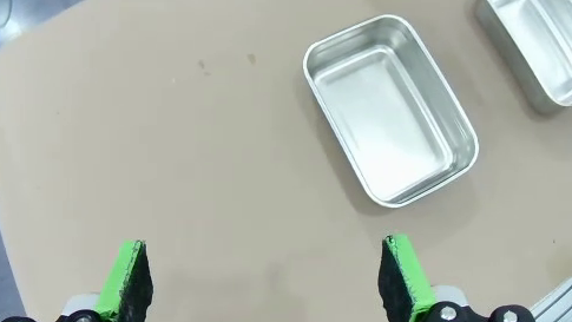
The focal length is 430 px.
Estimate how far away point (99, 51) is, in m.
0.515
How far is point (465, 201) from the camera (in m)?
0.421
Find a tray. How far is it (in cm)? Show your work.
Position in the image: (396, 118)
Edges: (349, 28), (434, 189)
Span in pixels = √((434 - 349)² + (189 - 28)²) = 182 px
True span ≈ 18.9 cm
Distance = focal length × true span / span in pixels = 430 × 18.9 / 182 = 44.7 cm
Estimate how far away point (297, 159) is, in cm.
45.4
